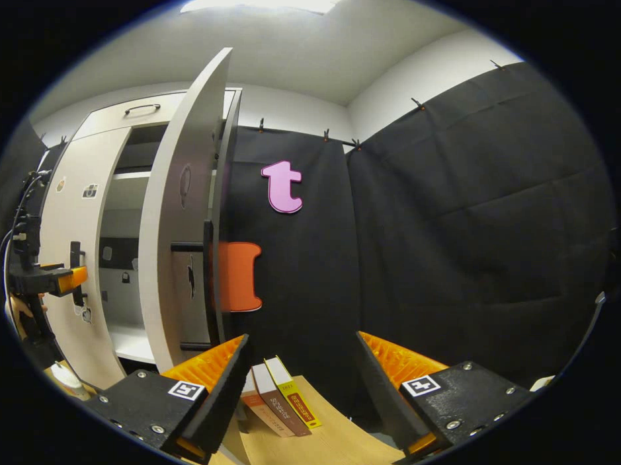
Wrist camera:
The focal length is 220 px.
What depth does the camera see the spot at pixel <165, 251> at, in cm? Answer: Approximately 13.8 cm
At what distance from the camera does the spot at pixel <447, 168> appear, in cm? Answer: Approximately 66.0 cm
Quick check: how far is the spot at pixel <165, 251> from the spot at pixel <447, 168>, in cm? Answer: Approximately 88.4 cm
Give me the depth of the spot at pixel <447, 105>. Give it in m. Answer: Approximately 0.612 m
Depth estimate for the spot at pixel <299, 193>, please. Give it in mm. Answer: Approximately 1025 mm
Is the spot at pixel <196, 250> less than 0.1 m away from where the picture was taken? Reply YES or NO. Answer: NO
